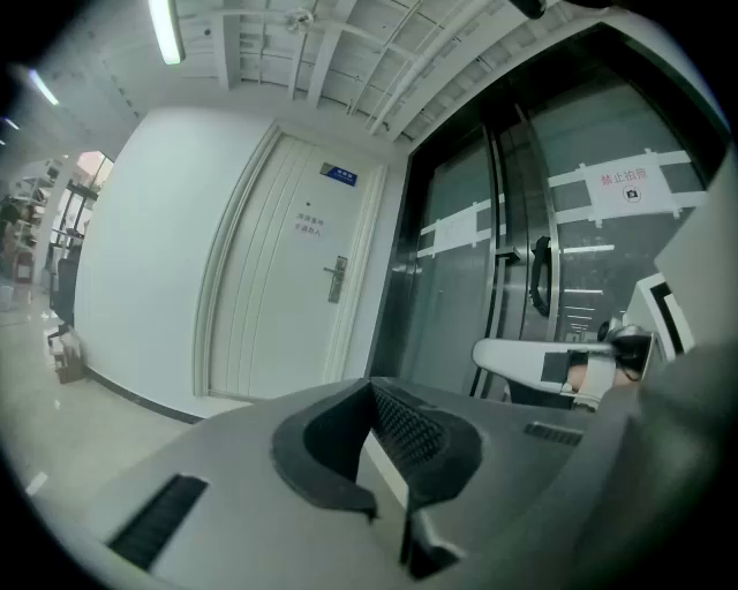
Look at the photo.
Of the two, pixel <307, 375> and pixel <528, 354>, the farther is pixel <307, 375>.
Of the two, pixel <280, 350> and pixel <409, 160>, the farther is pixel <409, 160>.
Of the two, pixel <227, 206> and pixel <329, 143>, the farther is pixel <329, 143>.
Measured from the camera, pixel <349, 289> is 124.0 cm away.
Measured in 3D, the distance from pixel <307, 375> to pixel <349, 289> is 70.4 cm.
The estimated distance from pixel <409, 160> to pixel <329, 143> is 76.6 cm.
